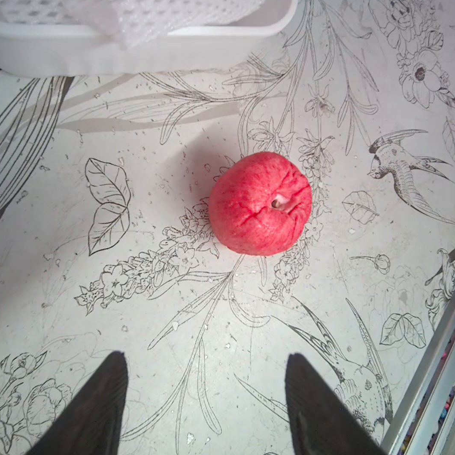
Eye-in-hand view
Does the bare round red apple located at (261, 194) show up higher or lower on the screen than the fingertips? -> higher
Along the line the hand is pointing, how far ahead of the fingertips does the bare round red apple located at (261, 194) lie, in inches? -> 4.1 inches
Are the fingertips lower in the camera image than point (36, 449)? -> no
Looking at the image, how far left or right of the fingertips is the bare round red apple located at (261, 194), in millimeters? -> 33 millimeters to the right
